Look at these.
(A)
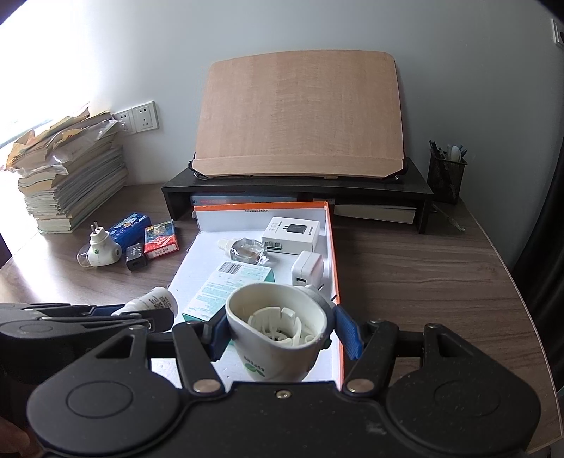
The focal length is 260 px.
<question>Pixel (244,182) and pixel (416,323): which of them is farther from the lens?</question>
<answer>pixel (244,182)</answer>
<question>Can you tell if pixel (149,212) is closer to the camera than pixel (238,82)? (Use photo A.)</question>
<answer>no</answer>
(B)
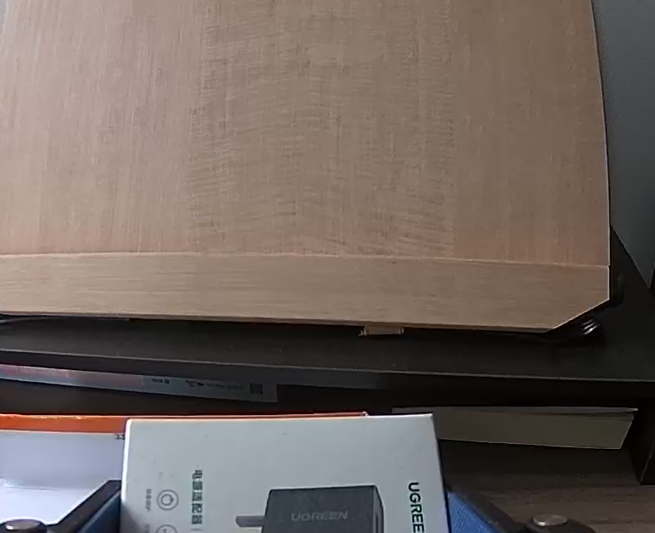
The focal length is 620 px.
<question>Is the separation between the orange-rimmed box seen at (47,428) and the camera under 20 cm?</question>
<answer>no</answer>
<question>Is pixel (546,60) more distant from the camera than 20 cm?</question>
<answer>yes</answer>
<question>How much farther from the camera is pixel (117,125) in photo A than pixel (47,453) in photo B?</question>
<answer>30.9 cm</answer>
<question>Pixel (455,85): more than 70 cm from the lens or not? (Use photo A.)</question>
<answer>no</answer>
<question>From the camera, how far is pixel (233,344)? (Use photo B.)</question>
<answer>approximately 32.2 cm</answer>
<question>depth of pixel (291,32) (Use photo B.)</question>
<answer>approximately 35.4 cm</answer>
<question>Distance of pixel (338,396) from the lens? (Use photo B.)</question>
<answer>approximately 33.7 cm</answer>
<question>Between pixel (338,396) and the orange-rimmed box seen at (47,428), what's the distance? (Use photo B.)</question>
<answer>approximately 16.1 cm</answer>
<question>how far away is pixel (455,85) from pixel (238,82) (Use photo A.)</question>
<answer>approximately 47.1 cm</answer>
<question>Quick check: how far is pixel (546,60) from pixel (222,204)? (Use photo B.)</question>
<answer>approximately 20.3 cm</answer>
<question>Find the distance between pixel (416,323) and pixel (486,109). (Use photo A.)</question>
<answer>approximately 52.9 cm</answer>
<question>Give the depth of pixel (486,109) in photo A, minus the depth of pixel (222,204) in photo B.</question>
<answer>5.9 cm</answer>
